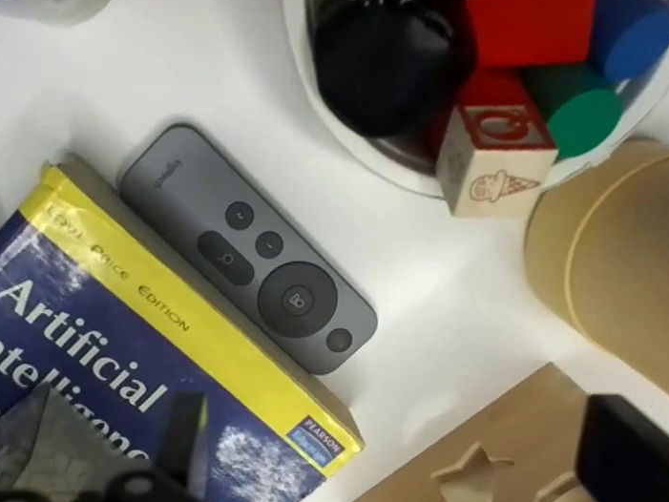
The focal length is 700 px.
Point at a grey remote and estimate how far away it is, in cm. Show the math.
Position in the image: (184, 190)
Edge pixels: (146, 150), (350, 354)
Size in pixels = sqrt((350 - 146)^2 + (354 - 150)^2) = 288 px
Actual size ≈ 13.9 cm
Depth = focal length * actual size / size in pixels = 700 * 13.9 / 288 = 33.8 cm
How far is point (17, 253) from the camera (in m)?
0.283
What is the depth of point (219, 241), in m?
0.325
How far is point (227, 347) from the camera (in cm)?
30.6
